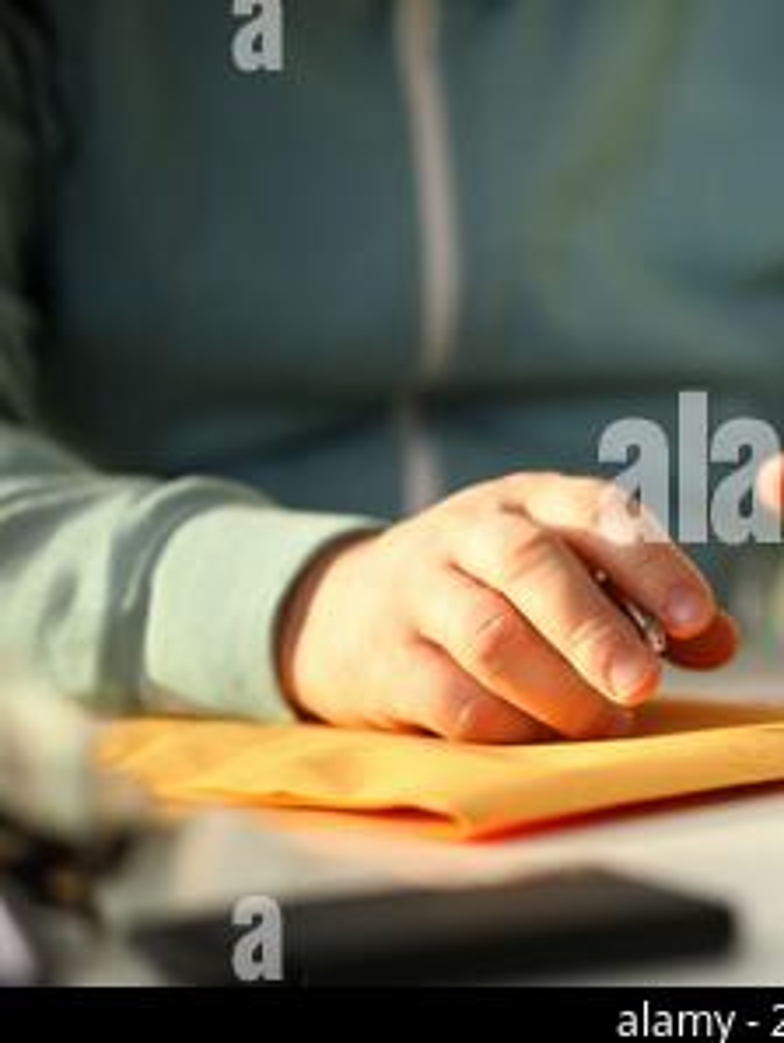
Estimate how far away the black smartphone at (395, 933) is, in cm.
78.8
